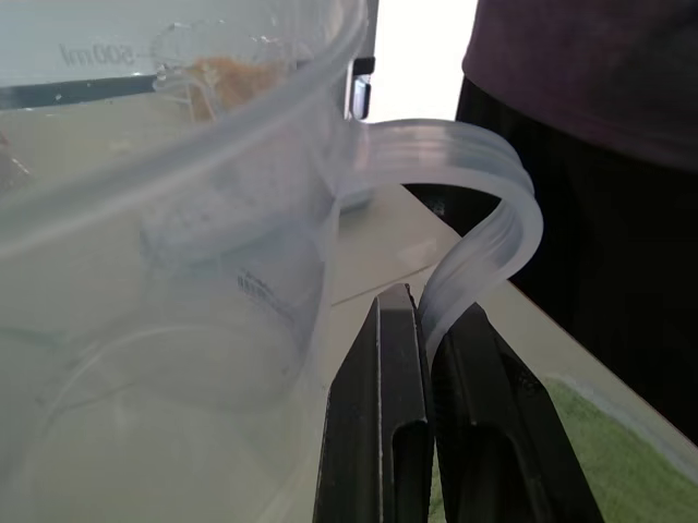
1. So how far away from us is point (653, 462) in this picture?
The estimated depth of point (653, 462) from the camera is 21.5 centimeters.
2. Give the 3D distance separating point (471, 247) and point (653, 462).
Point (471, 247) and point (653, 462) are 21.9 centimeters apart.
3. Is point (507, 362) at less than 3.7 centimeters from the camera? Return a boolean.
false
